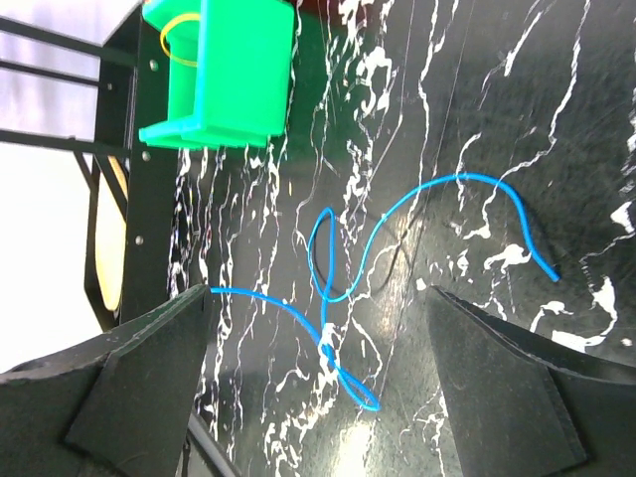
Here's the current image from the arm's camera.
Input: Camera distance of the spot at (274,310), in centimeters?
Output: Approx. 34.0 centimeters
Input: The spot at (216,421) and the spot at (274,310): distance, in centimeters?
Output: Approx. 18.0 centimeters
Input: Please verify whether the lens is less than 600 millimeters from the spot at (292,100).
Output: Yes
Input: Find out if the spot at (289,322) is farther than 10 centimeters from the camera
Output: Yes
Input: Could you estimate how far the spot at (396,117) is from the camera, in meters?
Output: Approx. 0.241 meters
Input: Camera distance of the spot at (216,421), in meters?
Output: Approx. 0.427 meters
